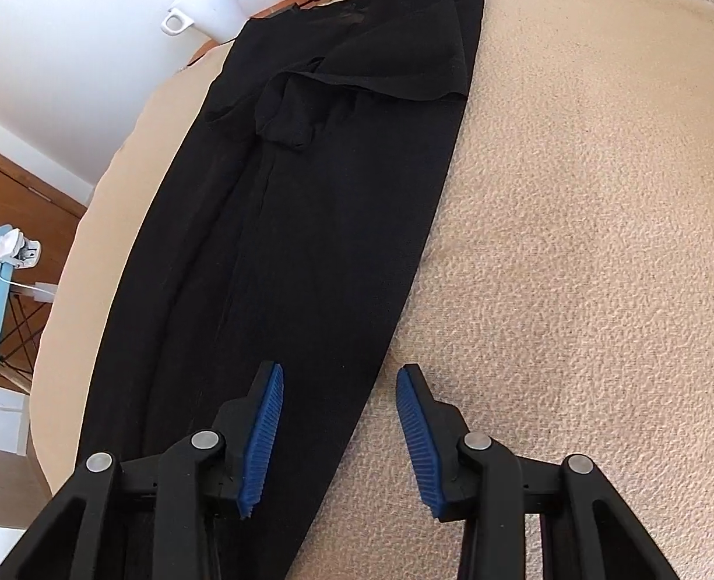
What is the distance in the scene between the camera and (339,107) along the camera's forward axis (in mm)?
177

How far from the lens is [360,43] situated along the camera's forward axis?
0.573 ft

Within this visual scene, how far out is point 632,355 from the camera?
89mm

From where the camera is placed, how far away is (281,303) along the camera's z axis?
14.6 cm

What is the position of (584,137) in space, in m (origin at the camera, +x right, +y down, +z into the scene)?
(0.097, -0.062, 0.119)

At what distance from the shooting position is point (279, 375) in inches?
4.25

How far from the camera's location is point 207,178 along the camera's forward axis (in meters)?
0.211

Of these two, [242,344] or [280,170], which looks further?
[280,170]

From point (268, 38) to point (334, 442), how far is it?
1.057 feet

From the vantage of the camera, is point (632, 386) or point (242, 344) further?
point (242, 344)

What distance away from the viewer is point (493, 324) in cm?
11.4

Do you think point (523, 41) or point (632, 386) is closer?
point (632, 386)

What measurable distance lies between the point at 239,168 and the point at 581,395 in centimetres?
20.7

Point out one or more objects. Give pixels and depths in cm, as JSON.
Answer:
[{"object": "black garment", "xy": [308, 217], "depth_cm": 15.7}, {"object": "table", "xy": [593, 262], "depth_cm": 10.5}]

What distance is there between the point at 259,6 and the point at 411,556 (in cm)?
56.7

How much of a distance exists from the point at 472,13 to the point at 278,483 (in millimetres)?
265

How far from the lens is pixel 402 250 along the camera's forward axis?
135 millimetres

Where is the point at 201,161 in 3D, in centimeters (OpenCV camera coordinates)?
(-10.7, -9.0, 22.3)
